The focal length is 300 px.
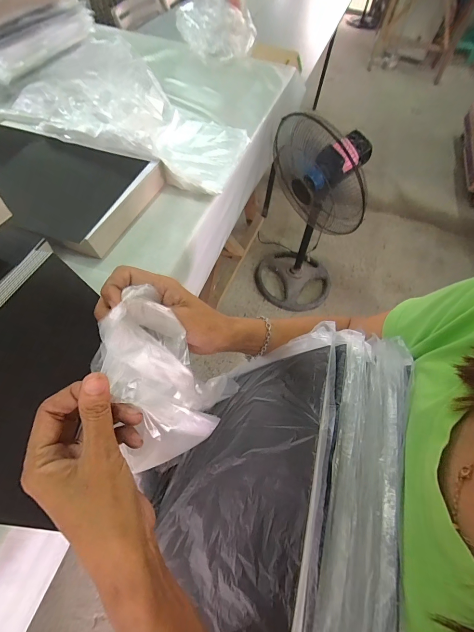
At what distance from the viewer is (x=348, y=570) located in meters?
0.21

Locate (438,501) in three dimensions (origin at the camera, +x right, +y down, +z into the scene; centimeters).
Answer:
(12.6, 11.6, 18.7)

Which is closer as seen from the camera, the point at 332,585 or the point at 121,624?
the point at 121,624

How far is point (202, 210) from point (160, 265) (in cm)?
16.2

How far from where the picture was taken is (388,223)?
1.65m

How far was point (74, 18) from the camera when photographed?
2.766 ft

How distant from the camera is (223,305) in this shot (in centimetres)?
143.5

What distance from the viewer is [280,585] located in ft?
0.69

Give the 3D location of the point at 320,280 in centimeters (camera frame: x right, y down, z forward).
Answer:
(42.0, -17.9, 150.6)

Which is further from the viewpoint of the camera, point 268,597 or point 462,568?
point 268,597

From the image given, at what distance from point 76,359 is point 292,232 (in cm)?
141.3

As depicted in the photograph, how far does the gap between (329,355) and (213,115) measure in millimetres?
792

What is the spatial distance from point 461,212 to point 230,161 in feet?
5.07

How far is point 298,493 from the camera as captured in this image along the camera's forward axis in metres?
0.24

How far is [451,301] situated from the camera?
0.870 feet

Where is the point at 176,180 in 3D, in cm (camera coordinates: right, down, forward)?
(-12.8, -28.5, 62.6)

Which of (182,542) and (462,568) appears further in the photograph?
(182,542)

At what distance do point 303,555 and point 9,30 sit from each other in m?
1.15

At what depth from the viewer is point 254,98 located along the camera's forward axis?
0.82m

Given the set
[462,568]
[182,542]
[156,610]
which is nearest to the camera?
[462,568]

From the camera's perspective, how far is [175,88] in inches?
34.46

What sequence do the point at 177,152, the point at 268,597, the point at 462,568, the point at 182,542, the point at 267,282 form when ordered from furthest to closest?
the point at 267,282, the point at 177,152, the point at 182,542, the point at 268,597, the point at 462,568

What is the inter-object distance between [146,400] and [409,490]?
0.663ft
